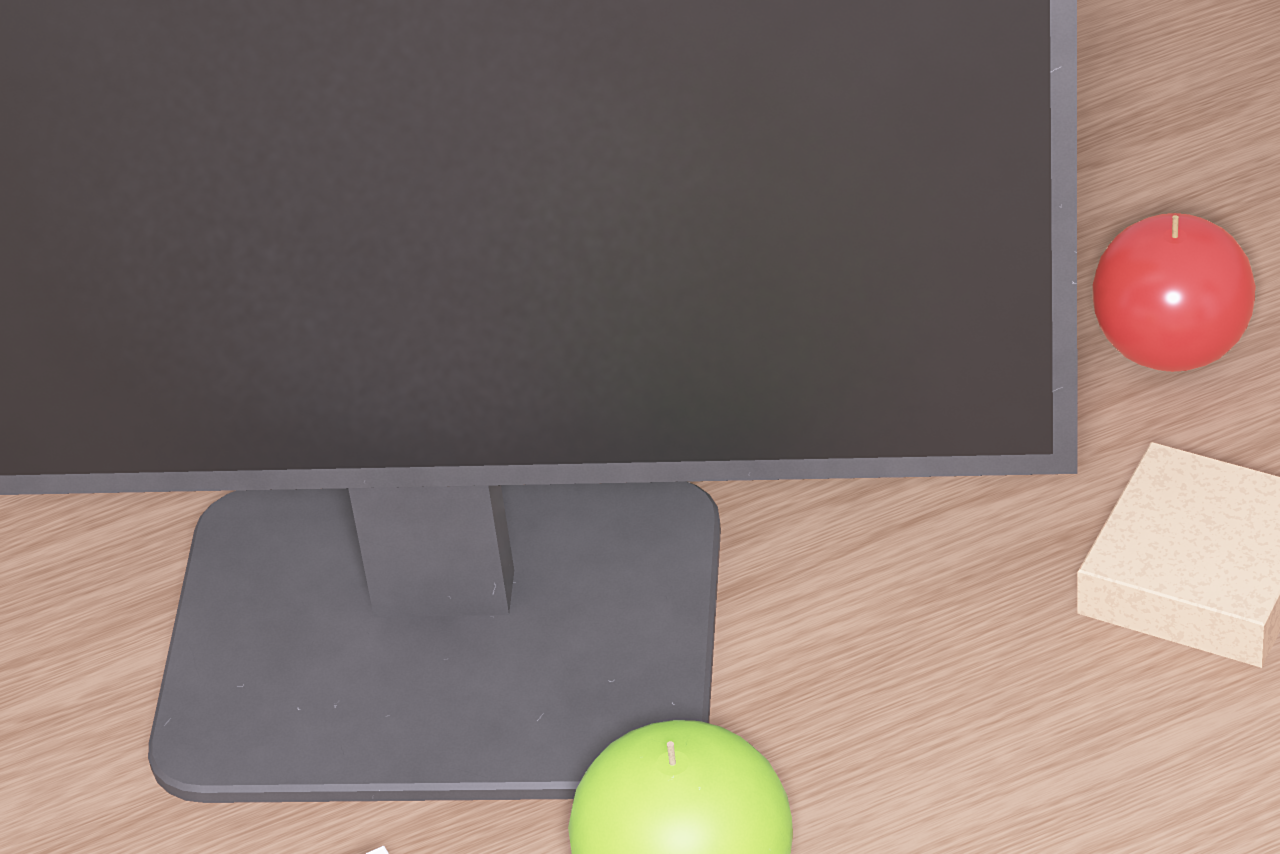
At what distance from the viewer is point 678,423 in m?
1.316

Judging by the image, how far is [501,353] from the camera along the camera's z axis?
4.255 feet

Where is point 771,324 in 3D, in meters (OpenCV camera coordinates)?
(0.048, -0.037, 1.279)

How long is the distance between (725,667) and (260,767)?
187 millimetres

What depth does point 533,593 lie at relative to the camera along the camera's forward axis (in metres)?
1.416

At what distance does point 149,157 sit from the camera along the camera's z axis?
1.242 m

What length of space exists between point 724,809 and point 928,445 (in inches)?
6.54

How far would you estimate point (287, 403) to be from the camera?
1321 millimetres

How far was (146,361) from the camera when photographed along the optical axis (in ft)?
4.300

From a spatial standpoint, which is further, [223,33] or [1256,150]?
[1256,150]

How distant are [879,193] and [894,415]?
107 millimetres

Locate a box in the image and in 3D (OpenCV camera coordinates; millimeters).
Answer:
(1190,556), at (216, 51, 1378)

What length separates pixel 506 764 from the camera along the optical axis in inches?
53.15

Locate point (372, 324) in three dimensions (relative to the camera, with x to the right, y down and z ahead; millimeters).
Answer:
(-98, -38, 1291)

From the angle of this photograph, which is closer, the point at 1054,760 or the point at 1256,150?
the point at 1054,760

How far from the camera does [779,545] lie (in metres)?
1.438

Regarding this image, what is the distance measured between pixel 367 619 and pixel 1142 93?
0.470 m

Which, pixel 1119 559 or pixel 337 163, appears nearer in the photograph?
pixel 337 163
